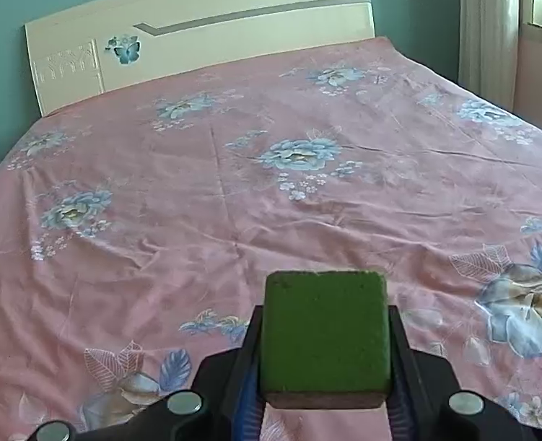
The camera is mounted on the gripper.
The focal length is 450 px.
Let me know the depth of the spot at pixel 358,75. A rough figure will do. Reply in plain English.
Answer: The spot at pixel 358,75 sits about 1.7 meters away.
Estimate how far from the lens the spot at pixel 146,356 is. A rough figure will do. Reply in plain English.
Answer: Estimated at 0.6 meters.
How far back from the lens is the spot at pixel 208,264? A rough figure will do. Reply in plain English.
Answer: Approximately 0.8 meters.
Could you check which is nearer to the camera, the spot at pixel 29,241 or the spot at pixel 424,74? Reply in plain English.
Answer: The spot at pixel 29,241 is nearer the lens.
